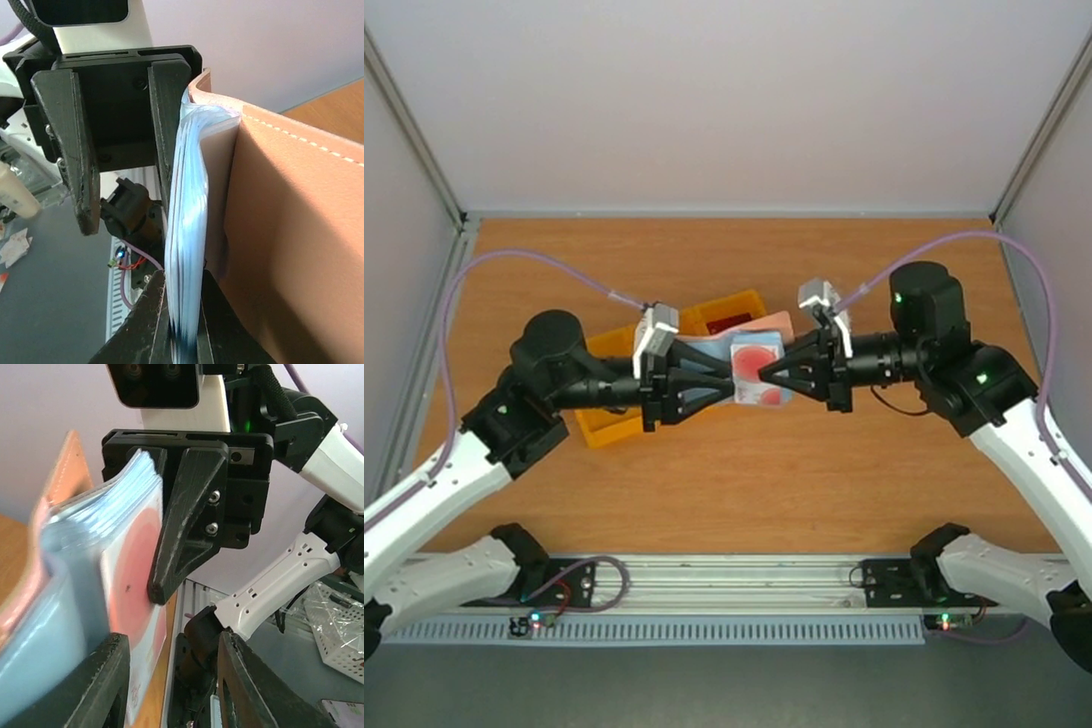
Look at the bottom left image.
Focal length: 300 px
distance the whitish-pink card at (132, 569) to the spot at pixel (16, 707) (m) = 0.05
the spot at pixel (76, 405) z-depth (m) = 0.62
the spot at pixel (135, 486)-the spot at pixel (34, 654) closer to camera = spot at pixel (34, 654)
the whitish-pink card at (132, 569) camera distance (m) = 0.10
